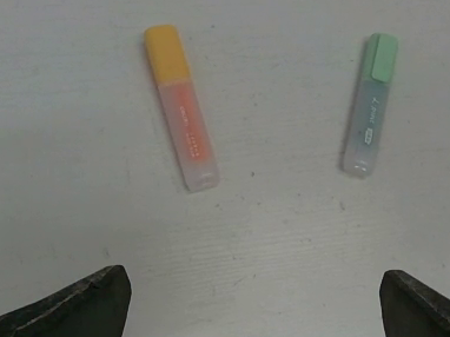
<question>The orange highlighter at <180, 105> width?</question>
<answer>Maybe 0.9 inches.</answer>
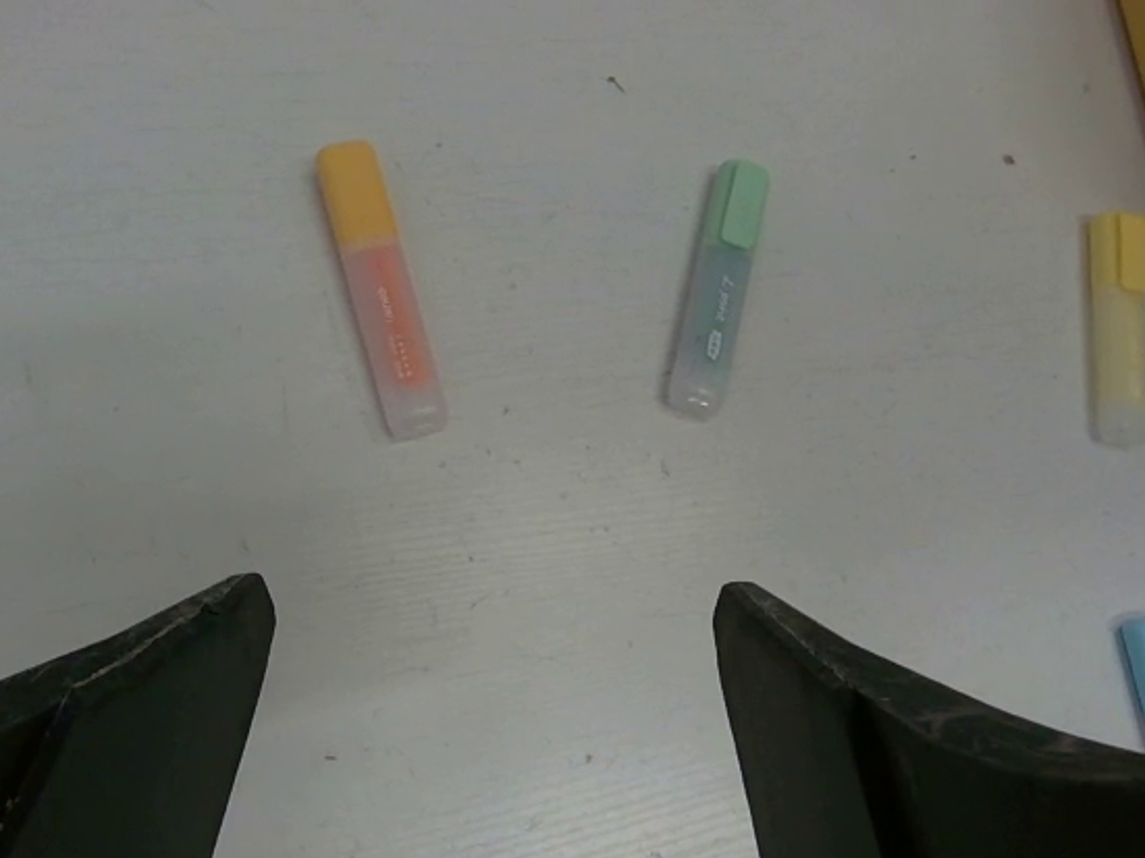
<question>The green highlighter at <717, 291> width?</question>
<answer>Maybe 1.0 inches.</answer>
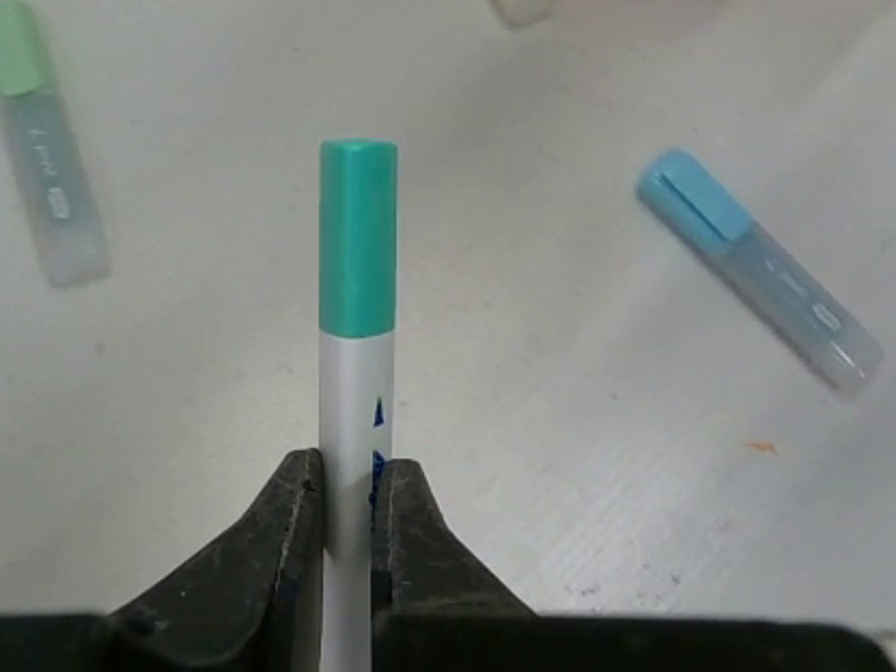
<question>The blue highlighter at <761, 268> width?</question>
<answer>Maybe 1.0 inches.</answer>
